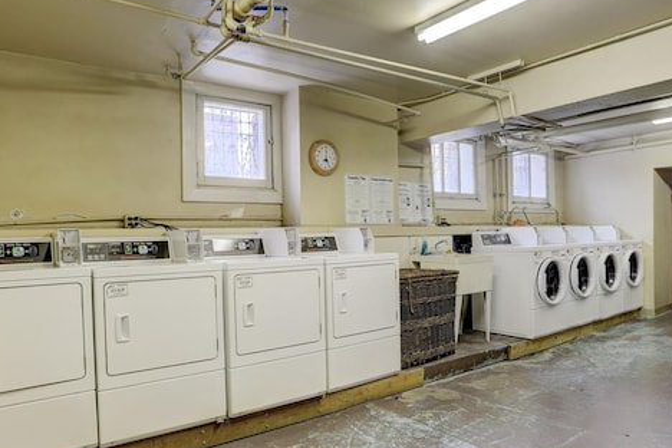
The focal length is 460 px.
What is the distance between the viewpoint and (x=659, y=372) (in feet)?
12.9

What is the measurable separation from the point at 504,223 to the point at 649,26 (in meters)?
3.35

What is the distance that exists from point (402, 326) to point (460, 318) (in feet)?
3.94

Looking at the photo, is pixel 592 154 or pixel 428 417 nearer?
pixel 428 417

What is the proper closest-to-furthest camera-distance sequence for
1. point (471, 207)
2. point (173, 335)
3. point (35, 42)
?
point (173, 335) → point (35, 42) → point (471, 207)

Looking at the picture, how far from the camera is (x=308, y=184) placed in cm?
421

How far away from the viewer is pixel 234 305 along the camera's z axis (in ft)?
8.72

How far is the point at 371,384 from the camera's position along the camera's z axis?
10.9ft

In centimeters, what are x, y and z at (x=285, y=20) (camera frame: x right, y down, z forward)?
(-32, -125, 286)

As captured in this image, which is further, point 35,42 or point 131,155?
point 131,155

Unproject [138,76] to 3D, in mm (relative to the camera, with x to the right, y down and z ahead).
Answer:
(-1577, -1168, 3594)

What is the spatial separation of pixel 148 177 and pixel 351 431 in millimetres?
2451

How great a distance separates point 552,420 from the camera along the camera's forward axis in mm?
2964

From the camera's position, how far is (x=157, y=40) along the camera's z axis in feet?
10.1

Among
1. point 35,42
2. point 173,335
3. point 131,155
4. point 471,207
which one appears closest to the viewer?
point 173,335

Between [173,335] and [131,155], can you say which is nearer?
[173,335]

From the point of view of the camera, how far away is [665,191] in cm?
664

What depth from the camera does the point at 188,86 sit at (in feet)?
12.6

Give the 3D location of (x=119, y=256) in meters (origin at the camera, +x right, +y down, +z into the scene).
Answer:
(-1.33, 0.20, 2.72)

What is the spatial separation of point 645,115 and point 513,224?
2.01 m

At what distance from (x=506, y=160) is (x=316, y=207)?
3.35m

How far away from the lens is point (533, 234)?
588 centimetres

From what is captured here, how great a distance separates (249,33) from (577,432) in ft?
9.92
